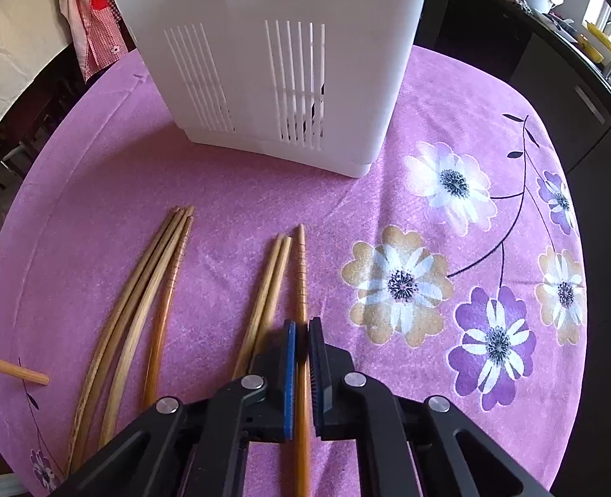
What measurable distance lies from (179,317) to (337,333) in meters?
0.083

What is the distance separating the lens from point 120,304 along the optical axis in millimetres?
131

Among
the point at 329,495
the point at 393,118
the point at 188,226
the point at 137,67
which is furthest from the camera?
the point at 137,67

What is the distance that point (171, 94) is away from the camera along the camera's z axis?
12.9 cm

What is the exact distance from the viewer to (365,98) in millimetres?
101

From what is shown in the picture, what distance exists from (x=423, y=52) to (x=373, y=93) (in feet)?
0.806

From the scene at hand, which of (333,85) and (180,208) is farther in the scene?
(180,208)

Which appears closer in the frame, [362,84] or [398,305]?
[362,84]

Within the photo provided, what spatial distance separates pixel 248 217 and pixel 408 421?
5.04 inches

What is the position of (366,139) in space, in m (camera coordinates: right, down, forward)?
(0.030, -0.054, 0.125)

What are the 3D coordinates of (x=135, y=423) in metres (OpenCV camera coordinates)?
(-0.047, 0.048, 0.052)

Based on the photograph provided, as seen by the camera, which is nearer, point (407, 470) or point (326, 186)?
point (407, 470)

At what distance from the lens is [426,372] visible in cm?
11.8

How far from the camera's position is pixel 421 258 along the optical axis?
0.465 feet

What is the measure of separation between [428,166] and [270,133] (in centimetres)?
10.6

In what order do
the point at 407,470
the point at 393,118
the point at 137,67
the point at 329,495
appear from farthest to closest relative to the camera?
the point at 137,67
the point at 393,118
the point at 329,495
the point at 407,470

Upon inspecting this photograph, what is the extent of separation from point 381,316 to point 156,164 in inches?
7.10

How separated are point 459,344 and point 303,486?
0.111m

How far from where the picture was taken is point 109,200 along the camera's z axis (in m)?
0.161

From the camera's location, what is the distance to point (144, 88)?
21.6 centimetres

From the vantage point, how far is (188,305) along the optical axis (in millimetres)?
133

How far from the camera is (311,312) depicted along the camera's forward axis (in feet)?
0.430

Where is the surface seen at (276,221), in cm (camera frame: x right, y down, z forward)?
(-1.6, -1.5, 15.0)
